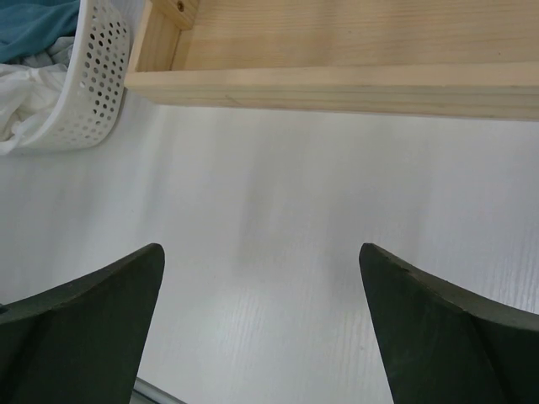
Question: Estimate how far the bright blue cloth at <32, 24> sits to the left or right of the gripper tips.
Answer: 271 millimeters left

Question: Please check if the fingers are aligned to the wooden tray at <322, 39> within 30 millimeters.
Answer: no

Question: remaining TCP advance to the wooden tray at <322, 39>?
Answer: 239 millimeters

Question: Checking: how far is the bright blue cloth at <32, 24> from my camera right now?
Answer: 381 millimeters

